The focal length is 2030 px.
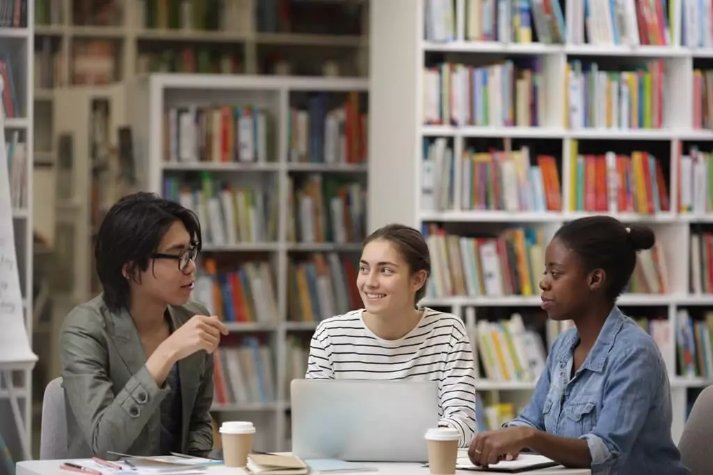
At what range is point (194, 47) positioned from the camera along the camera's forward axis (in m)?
11.8

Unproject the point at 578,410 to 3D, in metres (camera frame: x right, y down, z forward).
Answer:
(0.54, 0.42, 4.98)

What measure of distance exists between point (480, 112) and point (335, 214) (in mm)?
1791

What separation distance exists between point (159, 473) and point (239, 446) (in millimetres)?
215

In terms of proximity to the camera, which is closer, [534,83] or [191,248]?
[191,248]

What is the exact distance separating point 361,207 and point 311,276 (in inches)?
16.4

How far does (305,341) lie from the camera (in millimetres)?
10053

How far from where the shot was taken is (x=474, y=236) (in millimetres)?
8767

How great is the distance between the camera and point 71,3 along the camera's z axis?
38.8 feet

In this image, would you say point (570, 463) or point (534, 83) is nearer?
point (570, 463)

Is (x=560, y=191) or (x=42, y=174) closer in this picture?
(x=560, y=191)

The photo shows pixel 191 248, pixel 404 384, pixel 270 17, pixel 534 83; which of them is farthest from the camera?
pixel 270 17

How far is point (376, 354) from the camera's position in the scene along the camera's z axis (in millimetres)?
5323

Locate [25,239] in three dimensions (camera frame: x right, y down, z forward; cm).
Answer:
(-135, 1, 830)

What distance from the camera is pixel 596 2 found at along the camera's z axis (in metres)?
8.42

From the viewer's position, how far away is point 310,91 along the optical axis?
10.0 meters

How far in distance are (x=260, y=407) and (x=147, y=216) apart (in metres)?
4.55

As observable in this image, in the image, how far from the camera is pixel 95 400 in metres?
4.92

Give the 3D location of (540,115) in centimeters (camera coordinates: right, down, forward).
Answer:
(77, -51, 848)

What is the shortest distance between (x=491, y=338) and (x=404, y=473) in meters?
4.07

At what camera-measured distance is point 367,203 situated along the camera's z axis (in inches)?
389

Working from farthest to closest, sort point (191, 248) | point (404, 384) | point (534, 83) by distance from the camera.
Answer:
point (534, 83) → point (191, 248) → point (404, 384)

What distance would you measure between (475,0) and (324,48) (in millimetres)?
3733
